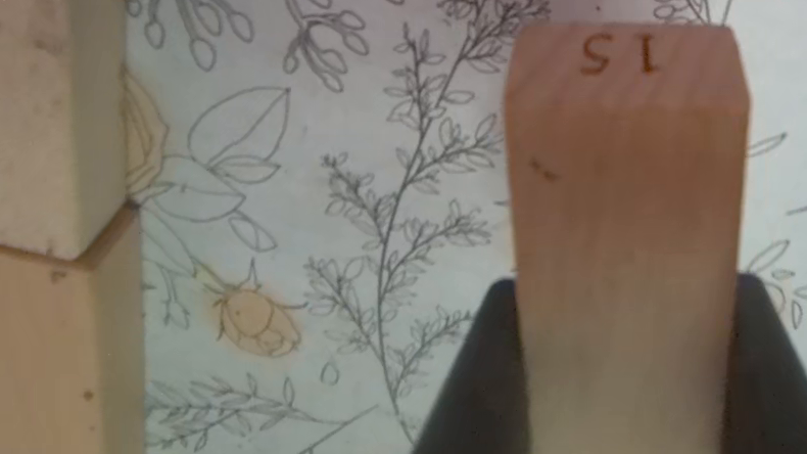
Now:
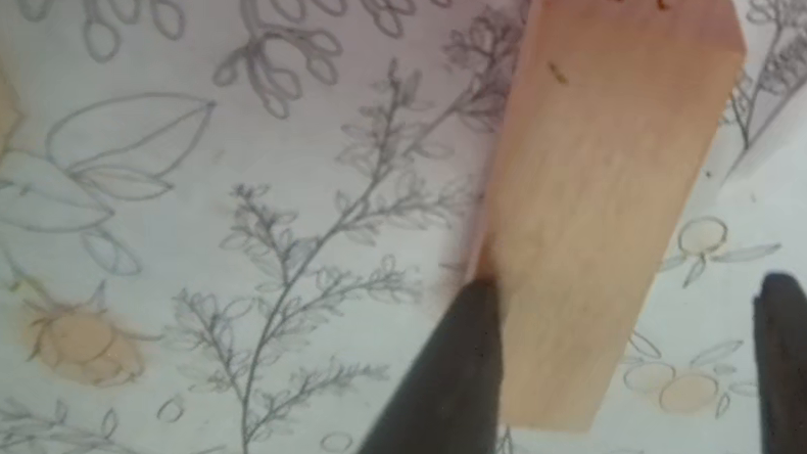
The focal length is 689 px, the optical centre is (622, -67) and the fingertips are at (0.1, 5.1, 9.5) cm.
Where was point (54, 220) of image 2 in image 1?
[207, 210]
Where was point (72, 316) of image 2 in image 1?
[239, 294]
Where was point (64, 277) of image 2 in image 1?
[226, 260]
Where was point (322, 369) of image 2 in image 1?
[432, 320]
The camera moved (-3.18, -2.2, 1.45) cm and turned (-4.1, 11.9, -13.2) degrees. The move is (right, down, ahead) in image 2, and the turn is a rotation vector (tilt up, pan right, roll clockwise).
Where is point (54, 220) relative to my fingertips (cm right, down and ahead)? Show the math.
Match in image 1: (207, 210)
Lens distortion: small
Without the rotation = (207, 210) rotated by (4.1, -11.9, 13.2) degrees = (-64, 64)
Parallax in y = 64 − 220 = -156 px
Pixels from centre = 64 − (-67) = 131 px
Depth = (focal length × move down − pixels from centre × move ahead) ÷ parallax = (689 × (-2.2) − 131 × 1.45) ÷ (-156) = (-1515.8 − 189.95) ÷ (-156) = -1705.75 ÷ (-156) = 10.9 cm
Right of the camera ≈ -9.0 cm
Down from the camera ≈ 4.3 cm
From the fingertips = (right, down, depth) − fingertips = (-9.0, 4.3, 10.9) − (0.1, 5.1, 9.5) = (-9.1, -0.8, 1.4) cm
Between the fingers? no
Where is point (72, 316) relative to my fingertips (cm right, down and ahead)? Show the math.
Match in image 1: (239, 294)
Lens distortion: small
Without the rotation = (239, 294) rotated by (4.1, -11.9, 13.2) degrees = (-40, 162)
Parallax in y = 162 − 316 = -154 px
Pixels from centre = 162 − (-67) = 229 px
Depth = (focal length × move down − pixels from centre × move ahead) ÷ parallax = (689 × (-2.2) − 229 × 1.45) ÷ (-154) = (-1515.8 − 332.05) ÷ (-154) = -1847.85 ÷ (-154) = 12.0 cm
Right of the camera ≈ -9.6 cm
Down from the camera ≈ 6.2 cm
From the fingertips = (right, down, depth) − fingertips = (-9.6, 6.2, 12.0) − (0.1, 5.1, 9.5) = (-9.7, 1.1, 2.5) cm
Between the fingers? no
